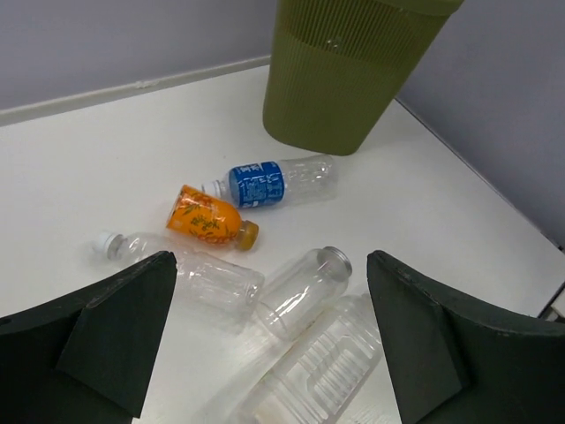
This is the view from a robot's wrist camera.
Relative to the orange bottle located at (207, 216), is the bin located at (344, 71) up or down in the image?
up
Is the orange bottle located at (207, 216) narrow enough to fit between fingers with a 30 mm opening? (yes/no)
no
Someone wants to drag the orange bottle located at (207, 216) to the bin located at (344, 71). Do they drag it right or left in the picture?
right
